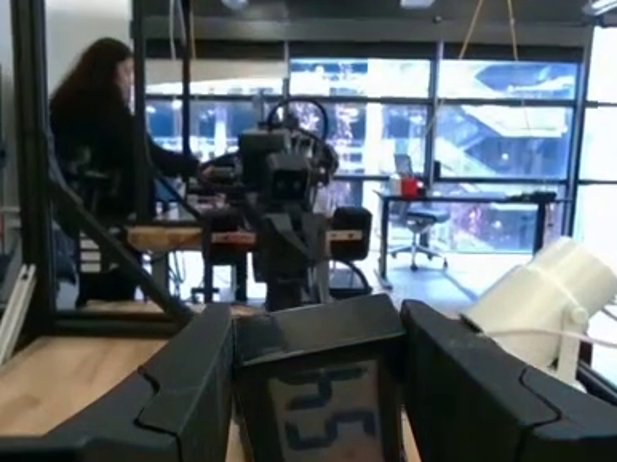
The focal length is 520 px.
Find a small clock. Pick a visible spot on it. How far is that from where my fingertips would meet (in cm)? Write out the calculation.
Where the fingertips would meet: at (325, 331), depth ≈ 10.9 cm
Small clock: at (318, 352), depth ≈ 9.4 cm
Forward = object depth − fingertip depth = 9.4 − 10.9 = -1.5 cm
Right of the fingertips ≈ -0.3 cm
Down from the fingertips ≈ 0.1 cm
Total distance = √(forward² + right² + down²) = √((-1.5)² + (-0.3)² + 0.1²) = 1.5 cm
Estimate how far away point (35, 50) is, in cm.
71.5
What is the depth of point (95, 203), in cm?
195.5
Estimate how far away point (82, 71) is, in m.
2.036
